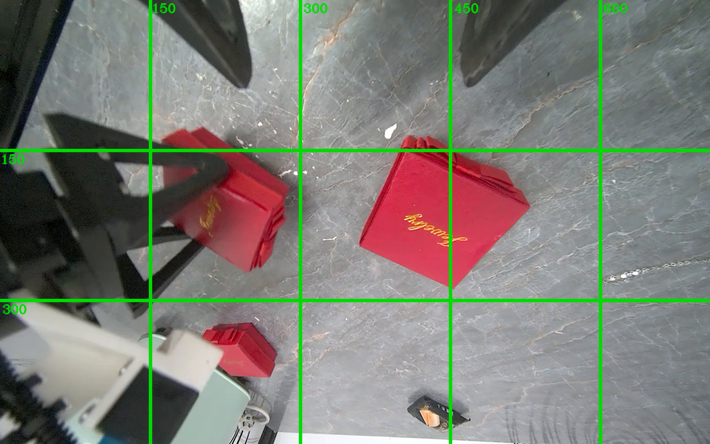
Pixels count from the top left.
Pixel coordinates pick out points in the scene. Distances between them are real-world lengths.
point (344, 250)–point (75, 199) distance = 18.7 cm
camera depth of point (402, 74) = 16.0 cm
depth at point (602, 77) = 13.9 cm
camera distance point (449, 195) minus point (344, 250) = -9.5 cm
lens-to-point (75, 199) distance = 10.4 cm
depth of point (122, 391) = 11.4 cm
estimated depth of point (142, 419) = 11.3 cm
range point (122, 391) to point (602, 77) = 28.8 cm
